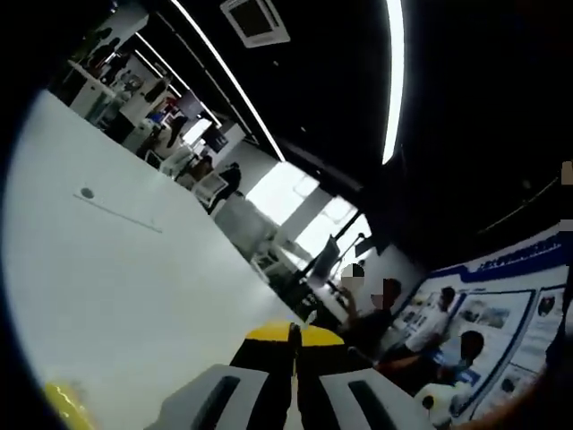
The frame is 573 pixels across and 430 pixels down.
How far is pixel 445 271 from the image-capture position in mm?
2791

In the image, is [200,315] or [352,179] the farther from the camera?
[352,179]

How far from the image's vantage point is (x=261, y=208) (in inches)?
209.85

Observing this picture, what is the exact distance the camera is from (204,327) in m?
0.281

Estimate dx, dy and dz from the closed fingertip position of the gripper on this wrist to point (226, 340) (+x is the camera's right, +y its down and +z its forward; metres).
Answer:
(-0.127, 0.145, 0.170)

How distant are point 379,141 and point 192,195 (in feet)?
8.449

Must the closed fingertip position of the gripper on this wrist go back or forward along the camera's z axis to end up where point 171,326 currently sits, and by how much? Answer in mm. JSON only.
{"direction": "forward", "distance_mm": 95}

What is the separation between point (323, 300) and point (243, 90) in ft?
13.662

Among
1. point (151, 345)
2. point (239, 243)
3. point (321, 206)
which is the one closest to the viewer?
point (151, 345)

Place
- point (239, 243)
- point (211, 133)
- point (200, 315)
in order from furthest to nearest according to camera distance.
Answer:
point (211, 133), point (239, 243), point (200, 315)

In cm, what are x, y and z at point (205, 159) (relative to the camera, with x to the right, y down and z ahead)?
(-154.0, -127.7, 277.7)

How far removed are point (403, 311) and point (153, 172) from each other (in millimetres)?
4344

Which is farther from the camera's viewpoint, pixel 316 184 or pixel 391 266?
pixel 316 184

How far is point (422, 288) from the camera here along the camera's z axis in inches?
131.47

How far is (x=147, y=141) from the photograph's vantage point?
187.1 centimetres

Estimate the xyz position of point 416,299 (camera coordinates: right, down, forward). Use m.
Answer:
(2.447, 1.308, 3.126)

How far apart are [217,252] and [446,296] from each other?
2.573m

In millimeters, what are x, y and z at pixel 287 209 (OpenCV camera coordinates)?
(-228, -712, 5189)

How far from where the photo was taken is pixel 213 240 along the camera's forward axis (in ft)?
2.290

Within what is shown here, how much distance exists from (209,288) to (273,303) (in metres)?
0.294

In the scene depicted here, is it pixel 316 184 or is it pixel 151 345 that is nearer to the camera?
pixel 151 345

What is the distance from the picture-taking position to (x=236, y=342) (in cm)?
31.3

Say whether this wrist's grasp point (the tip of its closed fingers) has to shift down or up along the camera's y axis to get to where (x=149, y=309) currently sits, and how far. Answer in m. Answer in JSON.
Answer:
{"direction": "down", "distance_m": 0.062}

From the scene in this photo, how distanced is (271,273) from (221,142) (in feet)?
8.727

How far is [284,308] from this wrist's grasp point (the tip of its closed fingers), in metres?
0.598

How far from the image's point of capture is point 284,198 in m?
5.292

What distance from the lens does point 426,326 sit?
1.928 metres
